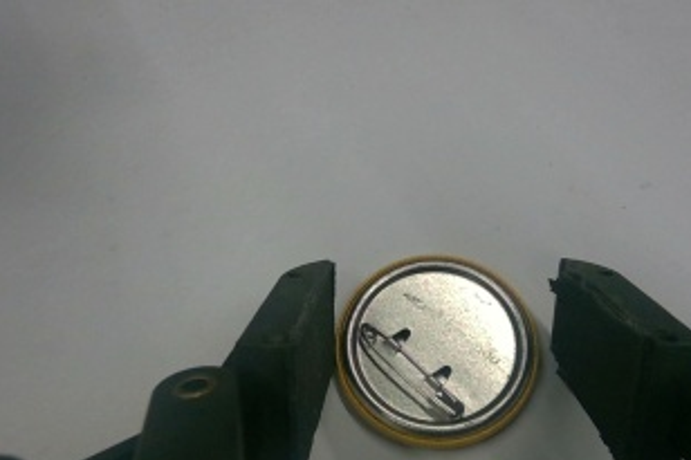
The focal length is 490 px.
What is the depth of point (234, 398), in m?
0.060
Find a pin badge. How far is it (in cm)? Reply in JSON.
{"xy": [438, 351], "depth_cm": 10.7}
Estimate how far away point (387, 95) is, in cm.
15.2
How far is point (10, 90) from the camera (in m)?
0.157
